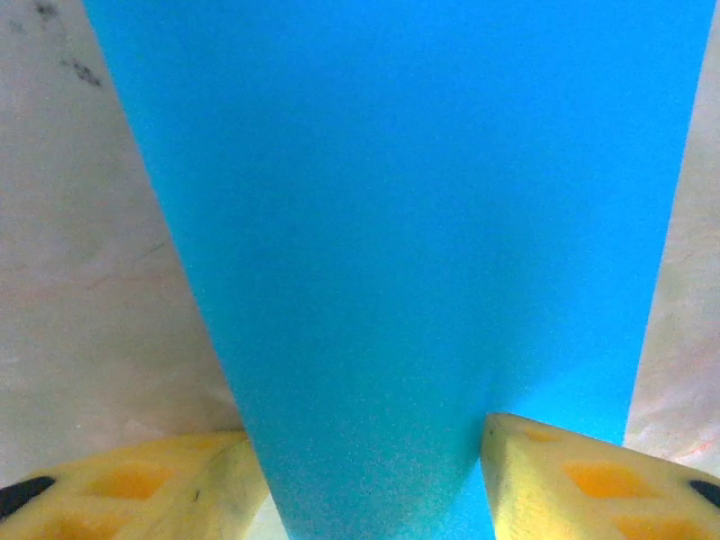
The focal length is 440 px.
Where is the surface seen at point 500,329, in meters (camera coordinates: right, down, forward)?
(0.025, 0.011, 0.080)

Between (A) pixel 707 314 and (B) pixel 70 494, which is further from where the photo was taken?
(A) pixel 707 314

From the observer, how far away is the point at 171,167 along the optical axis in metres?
0.053

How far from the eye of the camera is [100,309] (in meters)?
0.065

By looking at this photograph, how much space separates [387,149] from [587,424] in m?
0.086

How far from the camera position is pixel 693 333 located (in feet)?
0.333

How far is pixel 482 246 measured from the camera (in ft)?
0.233

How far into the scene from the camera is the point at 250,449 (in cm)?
8.5

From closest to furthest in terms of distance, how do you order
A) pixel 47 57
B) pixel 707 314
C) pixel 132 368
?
pixel 47 57 < pixel 132 368 < pixel 707 314

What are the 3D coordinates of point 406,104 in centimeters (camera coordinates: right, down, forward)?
(0.6, -2.1, 5.7)

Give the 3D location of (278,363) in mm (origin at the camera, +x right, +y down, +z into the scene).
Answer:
(-13, 15, 70)

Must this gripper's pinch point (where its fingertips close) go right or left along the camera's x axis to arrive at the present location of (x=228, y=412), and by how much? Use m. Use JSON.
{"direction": "left", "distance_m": 0.025}

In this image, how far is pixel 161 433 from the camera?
0.078 meters

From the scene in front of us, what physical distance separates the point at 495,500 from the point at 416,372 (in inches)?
1.28

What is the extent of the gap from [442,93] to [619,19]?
0.028m

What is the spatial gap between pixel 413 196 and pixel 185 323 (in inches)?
1.58

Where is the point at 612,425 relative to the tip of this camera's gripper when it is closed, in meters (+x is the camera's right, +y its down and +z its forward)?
(0.062, 0.009, 0.014)

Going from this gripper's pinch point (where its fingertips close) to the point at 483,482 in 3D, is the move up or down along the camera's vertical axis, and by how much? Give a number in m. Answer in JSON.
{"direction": "down", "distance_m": 0.018}

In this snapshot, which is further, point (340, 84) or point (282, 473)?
point (282, 473)

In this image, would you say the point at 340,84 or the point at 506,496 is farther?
the point at 506,496

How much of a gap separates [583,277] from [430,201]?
0.037 meters

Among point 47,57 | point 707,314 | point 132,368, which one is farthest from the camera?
point 707,314

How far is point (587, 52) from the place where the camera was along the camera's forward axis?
0.062 m

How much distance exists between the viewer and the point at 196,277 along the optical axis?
61mm

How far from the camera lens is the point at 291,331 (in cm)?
6.7

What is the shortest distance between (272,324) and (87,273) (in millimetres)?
27

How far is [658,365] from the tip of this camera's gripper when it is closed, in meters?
0.071
